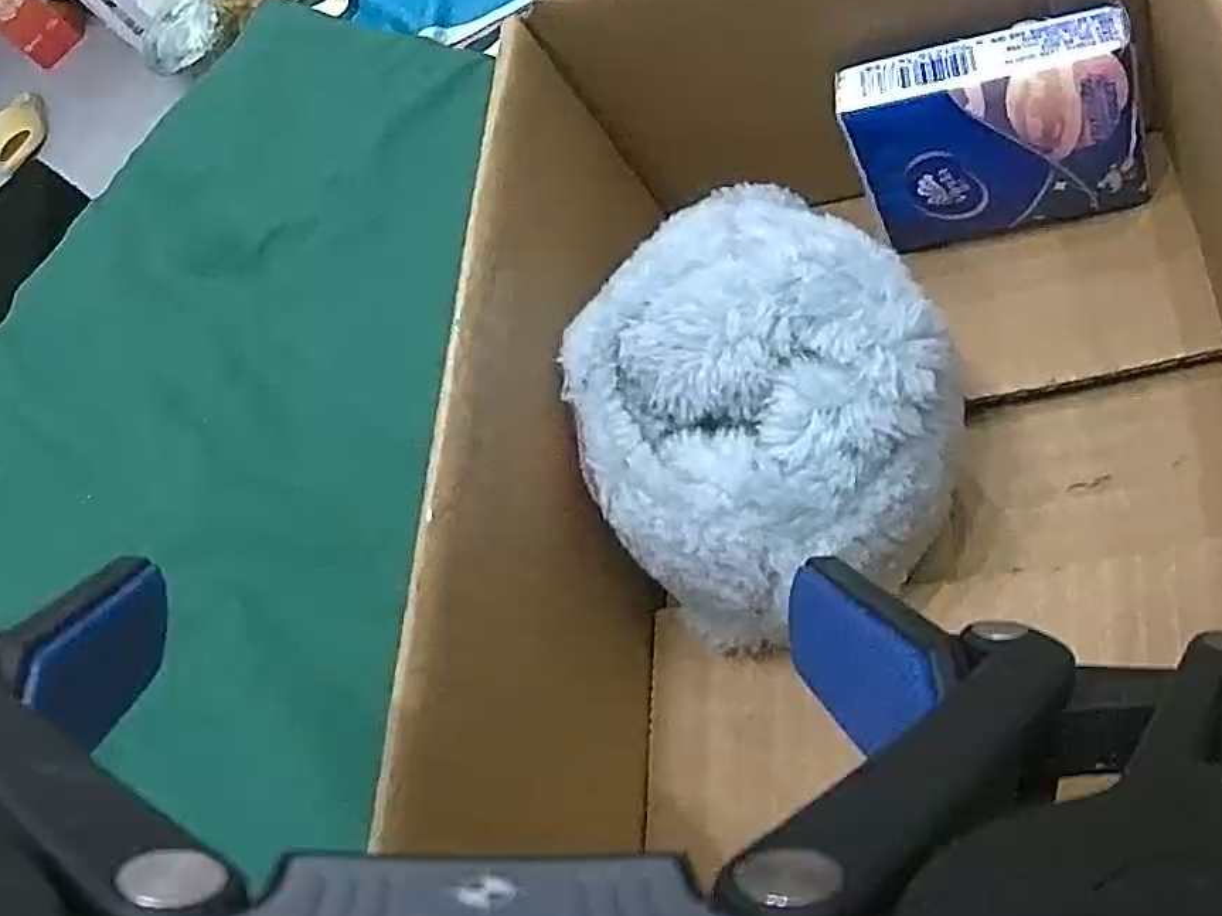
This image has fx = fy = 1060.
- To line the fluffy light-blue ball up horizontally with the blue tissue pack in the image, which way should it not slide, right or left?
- left
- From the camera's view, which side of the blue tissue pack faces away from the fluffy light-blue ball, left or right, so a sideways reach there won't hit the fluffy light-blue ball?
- right
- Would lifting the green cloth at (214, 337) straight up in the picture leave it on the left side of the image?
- yes
